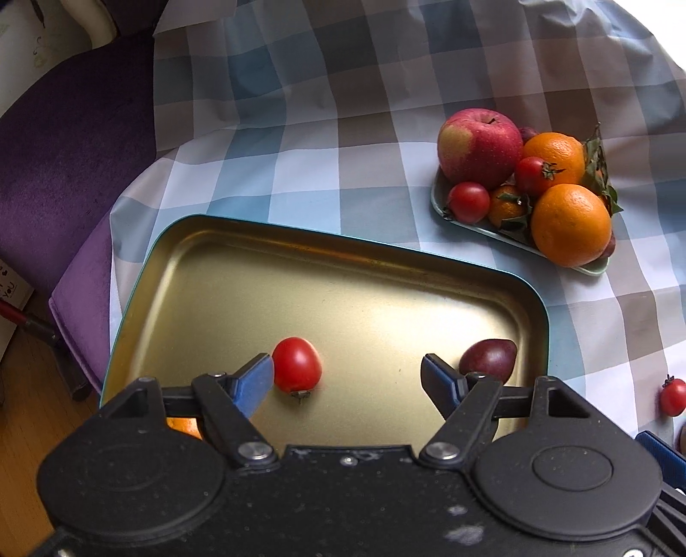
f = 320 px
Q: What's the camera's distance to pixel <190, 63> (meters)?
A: 0.294 m, roughly.
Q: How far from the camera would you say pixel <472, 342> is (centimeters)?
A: Pixel <472, 342> sits about 22.2 cm away.
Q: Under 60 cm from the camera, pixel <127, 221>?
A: Yes.
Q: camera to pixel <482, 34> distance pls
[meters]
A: Close to 0.256 m.
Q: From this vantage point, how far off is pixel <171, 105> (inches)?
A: That's 12.6 in.
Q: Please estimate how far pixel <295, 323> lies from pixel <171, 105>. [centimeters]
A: Around 33.3 cm, point to point.
